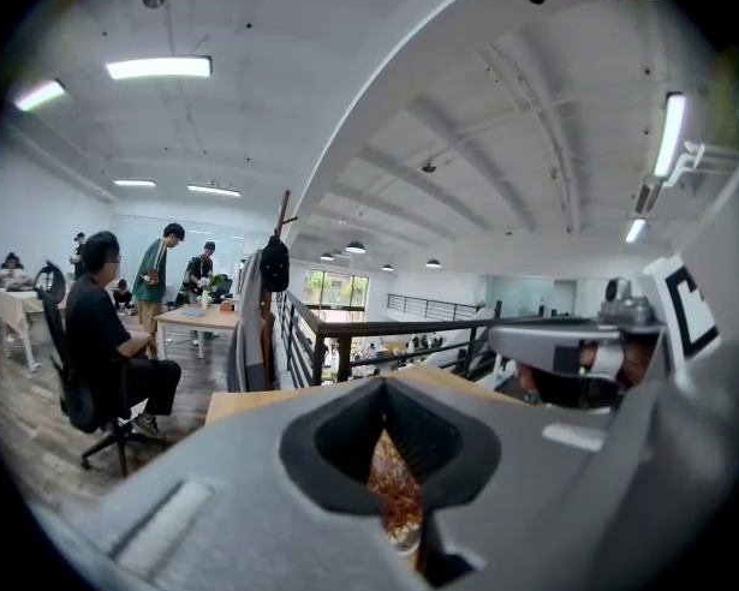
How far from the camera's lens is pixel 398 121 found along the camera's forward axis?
6.528 ft

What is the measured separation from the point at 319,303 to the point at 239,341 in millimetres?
5417

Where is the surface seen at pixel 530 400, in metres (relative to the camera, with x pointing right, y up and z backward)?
(1.986, -1.342, -1.609)

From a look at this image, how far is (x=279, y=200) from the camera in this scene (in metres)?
4.217

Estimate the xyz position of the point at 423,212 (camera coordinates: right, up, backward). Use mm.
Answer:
(1569, 2444, -4857)

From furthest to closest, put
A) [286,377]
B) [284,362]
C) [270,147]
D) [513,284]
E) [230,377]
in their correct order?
[513,284]
[270,147]
[284,362]
[286,377]
[230,377]

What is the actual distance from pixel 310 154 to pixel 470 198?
12.344 feet

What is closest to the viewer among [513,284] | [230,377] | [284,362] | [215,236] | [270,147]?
[230,377]

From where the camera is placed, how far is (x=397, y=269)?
6957 millimetres

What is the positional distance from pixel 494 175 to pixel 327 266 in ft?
17.677

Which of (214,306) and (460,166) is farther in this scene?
(460,166)

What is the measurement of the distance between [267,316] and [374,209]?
4.618 metres

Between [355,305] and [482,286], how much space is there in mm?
4526

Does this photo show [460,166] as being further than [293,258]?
No

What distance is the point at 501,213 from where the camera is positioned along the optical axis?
13.177 feet

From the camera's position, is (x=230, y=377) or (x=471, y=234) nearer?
(x=230, y=377)

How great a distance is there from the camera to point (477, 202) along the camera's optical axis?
386.2cm

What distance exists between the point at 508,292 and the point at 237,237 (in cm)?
835.5

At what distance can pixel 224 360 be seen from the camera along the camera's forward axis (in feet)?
6.701

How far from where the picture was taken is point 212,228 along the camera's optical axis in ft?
11.744

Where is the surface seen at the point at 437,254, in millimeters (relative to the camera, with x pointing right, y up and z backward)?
(2518, 1526, -6303)

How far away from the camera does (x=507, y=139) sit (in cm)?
172.0

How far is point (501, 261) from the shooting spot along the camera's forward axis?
502.0 cm
